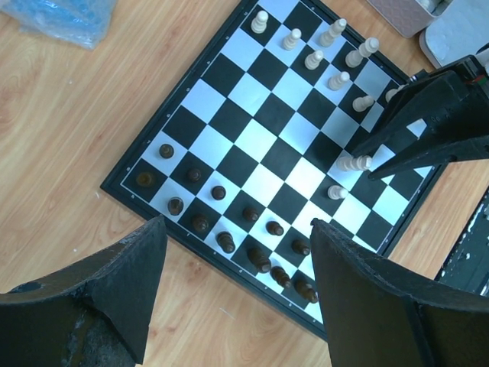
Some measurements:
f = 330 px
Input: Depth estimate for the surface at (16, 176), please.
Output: 0.346m
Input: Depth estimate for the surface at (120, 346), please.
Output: 0.091m
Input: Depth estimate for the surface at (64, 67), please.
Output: 0.354m
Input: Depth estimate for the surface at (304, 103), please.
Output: 0.378m
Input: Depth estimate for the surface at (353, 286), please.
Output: 0.094m
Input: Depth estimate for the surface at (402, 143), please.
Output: 0.399m
